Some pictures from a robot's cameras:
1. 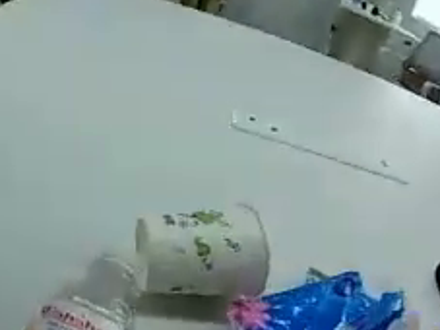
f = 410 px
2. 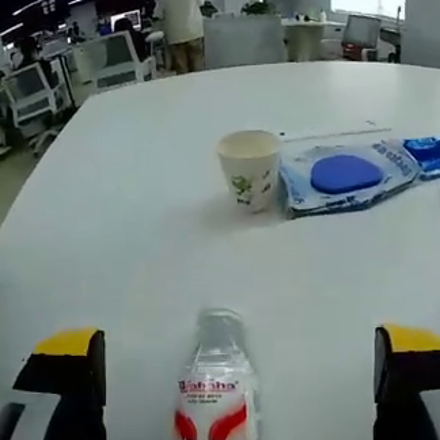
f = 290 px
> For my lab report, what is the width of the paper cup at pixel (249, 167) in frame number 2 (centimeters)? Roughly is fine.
6cm
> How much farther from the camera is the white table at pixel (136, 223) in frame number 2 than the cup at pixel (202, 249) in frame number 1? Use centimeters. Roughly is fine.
8cm
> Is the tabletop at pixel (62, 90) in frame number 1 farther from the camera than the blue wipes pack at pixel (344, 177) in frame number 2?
yes
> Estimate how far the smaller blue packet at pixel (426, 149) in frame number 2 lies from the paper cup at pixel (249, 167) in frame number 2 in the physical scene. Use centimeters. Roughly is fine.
32cm
